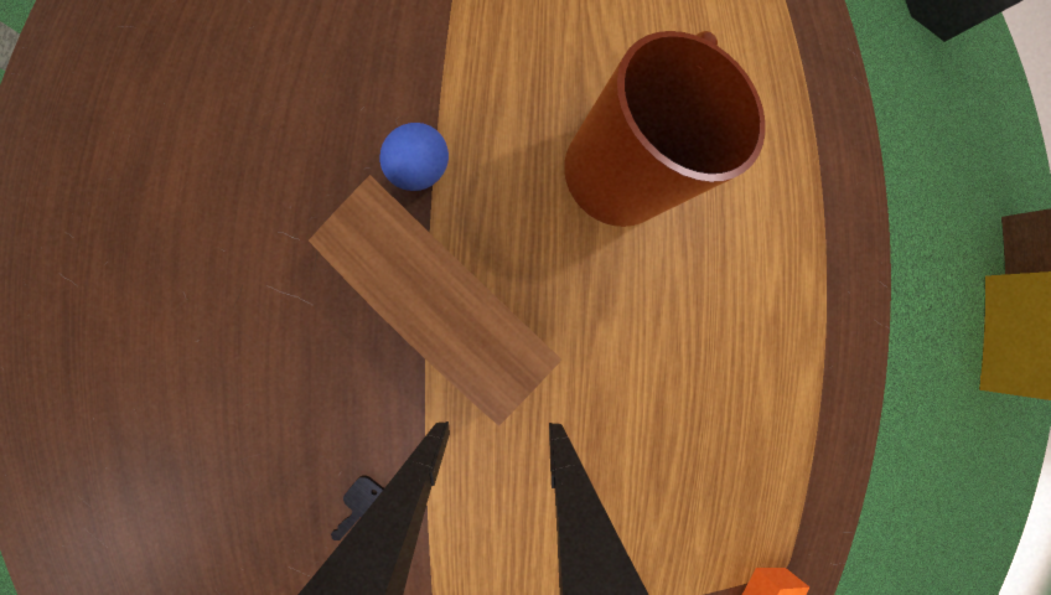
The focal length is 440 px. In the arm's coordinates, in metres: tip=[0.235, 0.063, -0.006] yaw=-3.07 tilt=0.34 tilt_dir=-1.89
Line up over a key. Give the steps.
Key: pixel (357, 503)
Where the gripper would land: (488, 374)
Error right in the image ≈ -0.084 m
Error up in the image ≈ -0.090 m
Image right, in the arm's axes = (cos(yaw), sin(yaw)) = (cos(-3.07), sin(-3.07)) = (-0.997, -0.072)
Image up, in the arm's axes = (-sin(yaw), cos(yaw)) = (0.072, -0.997)
Move = error right × image right + error up × image up = -0.084 × (-0.997, -0.072) + (-0.090) × (0.072, -0.997) = (0.077, 0.096) m
New position = tip + move = (0.235, 0.063) + (0.077, 0.096) = (0.312, 0.159) m
Distance to move = √(0.077² + 0.096²) = 0.123 m
Lined up to begin with (within 0.02 m)? 0.123 ≥ 0.02, so no
